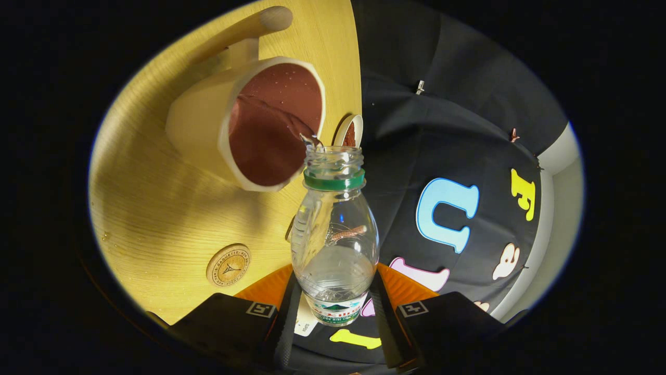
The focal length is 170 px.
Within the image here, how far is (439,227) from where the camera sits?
1.878 feet

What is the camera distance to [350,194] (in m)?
0.091

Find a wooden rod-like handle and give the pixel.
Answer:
(244, 28)

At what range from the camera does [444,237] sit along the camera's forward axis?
1.838ft

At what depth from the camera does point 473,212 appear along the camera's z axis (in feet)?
1.848

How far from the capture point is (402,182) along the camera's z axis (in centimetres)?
64.9

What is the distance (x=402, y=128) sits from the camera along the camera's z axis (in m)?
0.759

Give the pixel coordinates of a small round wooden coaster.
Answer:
(229, 265)

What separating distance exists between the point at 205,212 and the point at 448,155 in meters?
0.866

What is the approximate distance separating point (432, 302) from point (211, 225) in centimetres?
22.2

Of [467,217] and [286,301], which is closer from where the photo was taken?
[286,301]

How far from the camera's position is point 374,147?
73.8 cm

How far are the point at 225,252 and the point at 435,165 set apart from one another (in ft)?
2.556

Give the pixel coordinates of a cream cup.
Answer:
[249,125]

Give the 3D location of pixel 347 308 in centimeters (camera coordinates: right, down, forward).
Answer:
(0.8, 10.3, 10.6)

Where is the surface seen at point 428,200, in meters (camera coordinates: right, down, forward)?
(0.358, 0.026, 0.606)

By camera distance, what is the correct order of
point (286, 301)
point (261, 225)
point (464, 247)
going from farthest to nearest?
point (464, 247) → point (261, 225) → point (286, 301)

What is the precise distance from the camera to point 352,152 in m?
0.084

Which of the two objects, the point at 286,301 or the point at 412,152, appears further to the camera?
the point at 412,152

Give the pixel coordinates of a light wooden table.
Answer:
(156, 208)

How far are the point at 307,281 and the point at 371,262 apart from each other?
0.146ft

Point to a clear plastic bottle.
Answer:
(333, 235)
